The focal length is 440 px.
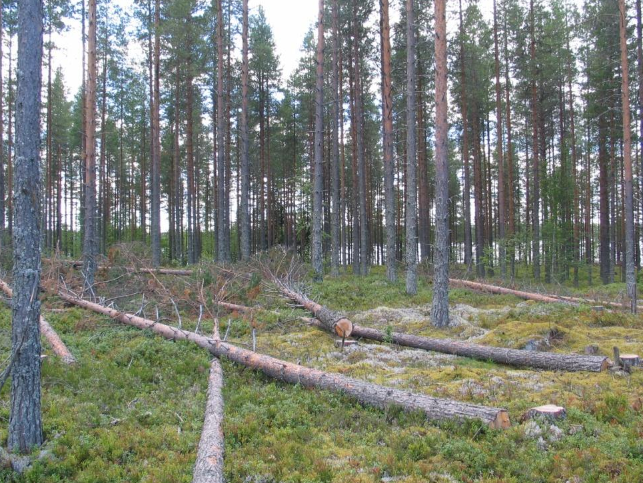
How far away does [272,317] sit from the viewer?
12.5 metres

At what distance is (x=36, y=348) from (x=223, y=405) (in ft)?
8.11

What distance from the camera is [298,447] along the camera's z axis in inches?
193

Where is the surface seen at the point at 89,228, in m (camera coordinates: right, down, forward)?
(-8.03, -0.44, 15.09)

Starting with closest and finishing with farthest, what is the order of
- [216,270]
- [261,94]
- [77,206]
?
1. [216,270]
2. [261,94]
3. [77,206]

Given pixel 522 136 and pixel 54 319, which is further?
pixel 522 136

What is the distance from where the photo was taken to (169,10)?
21294 millimetres

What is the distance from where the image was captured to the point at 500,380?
702 centimetres

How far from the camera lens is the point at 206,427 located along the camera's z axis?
5241 mm

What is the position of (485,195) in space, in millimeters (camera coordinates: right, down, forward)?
(13492, -3787, 35771)

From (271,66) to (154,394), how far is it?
2760cm

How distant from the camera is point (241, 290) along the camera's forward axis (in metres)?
15.4

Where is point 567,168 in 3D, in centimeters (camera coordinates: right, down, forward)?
(1660, -495, 2932)

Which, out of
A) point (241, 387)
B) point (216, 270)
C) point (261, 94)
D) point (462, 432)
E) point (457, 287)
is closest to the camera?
point (462, 432)

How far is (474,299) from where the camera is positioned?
1603cm

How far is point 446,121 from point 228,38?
16439 mm

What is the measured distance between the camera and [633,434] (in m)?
4.80

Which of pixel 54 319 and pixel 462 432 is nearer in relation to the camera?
pixel 462 432

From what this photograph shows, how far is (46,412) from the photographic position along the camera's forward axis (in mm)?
5569

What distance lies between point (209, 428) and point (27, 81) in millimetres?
4451

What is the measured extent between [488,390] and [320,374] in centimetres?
257

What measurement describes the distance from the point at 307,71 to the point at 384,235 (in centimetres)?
2967

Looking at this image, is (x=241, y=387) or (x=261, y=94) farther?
(x=261, y=94)
